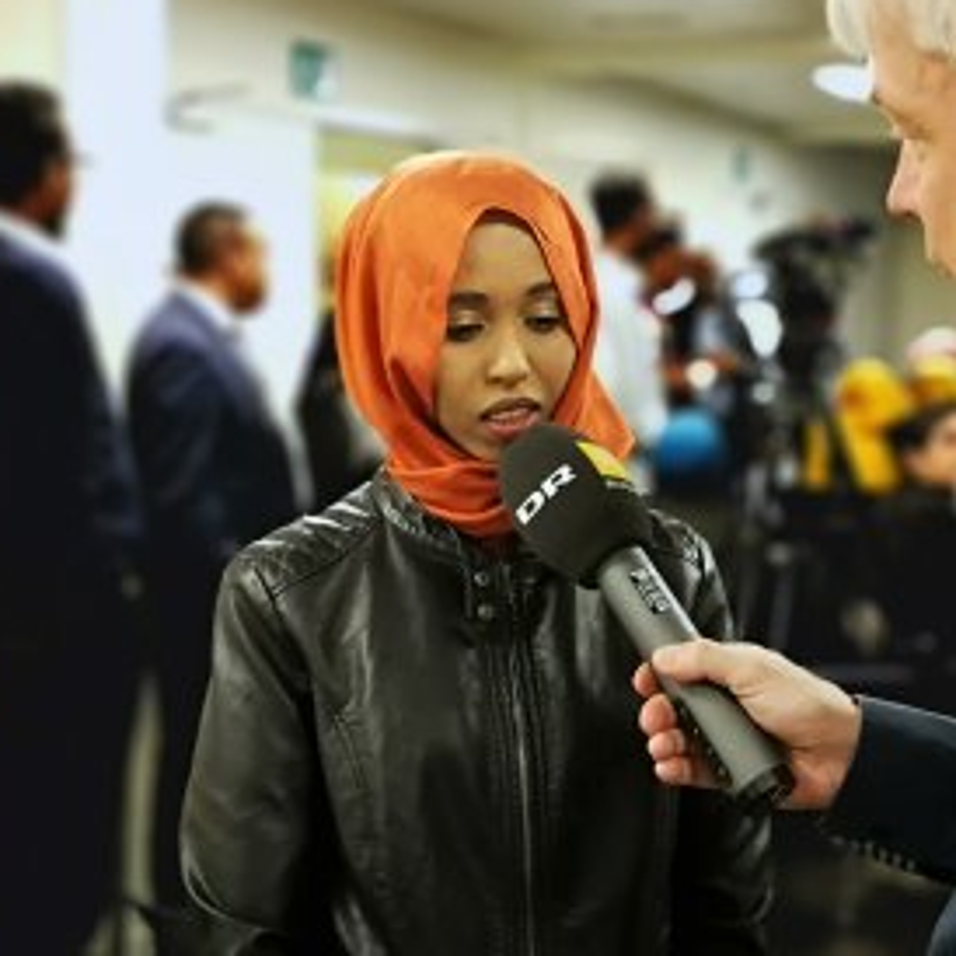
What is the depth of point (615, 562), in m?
0.80
